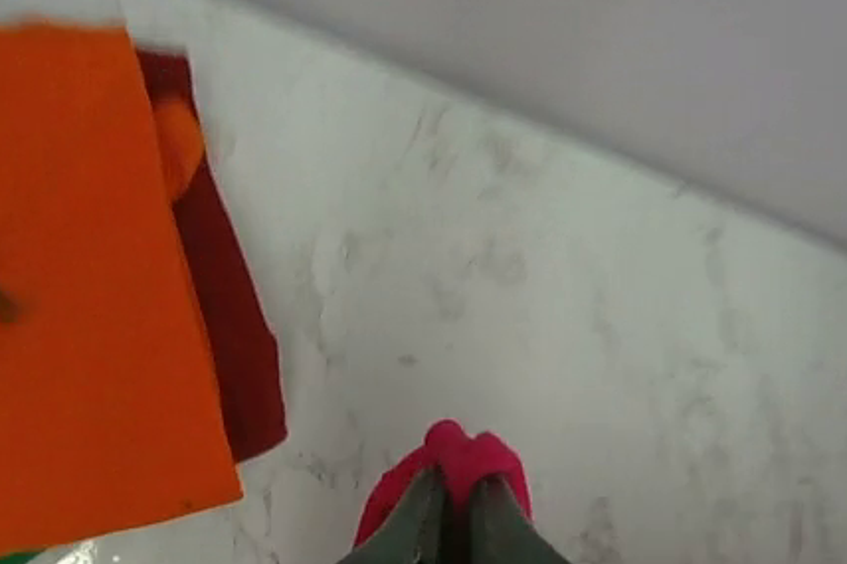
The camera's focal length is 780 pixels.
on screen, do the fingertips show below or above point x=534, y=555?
In the 2D image, the fingertips are above point x=534, y=555.
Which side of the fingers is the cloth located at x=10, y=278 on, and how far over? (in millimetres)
For the cloth located at x=10, y=278: 170 millimetres left.
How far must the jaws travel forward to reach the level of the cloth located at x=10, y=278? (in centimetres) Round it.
Around 14 centimetres forward.
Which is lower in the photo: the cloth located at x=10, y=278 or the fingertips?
In the photo, the fingertips appear lower than the cloth located at x=10, y=278.
